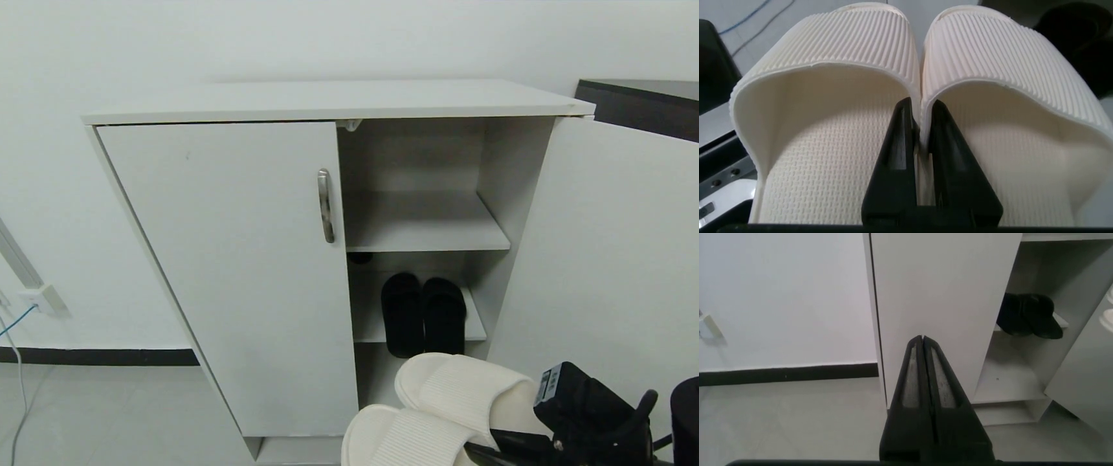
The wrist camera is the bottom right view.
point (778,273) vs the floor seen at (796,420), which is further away the floor seen at (796,420)
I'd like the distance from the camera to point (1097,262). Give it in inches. 19.8in
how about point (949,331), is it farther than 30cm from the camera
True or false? true
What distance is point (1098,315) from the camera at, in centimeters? 49.5cm
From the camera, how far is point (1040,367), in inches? 28.1in
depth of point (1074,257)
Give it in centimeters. 56.1cm
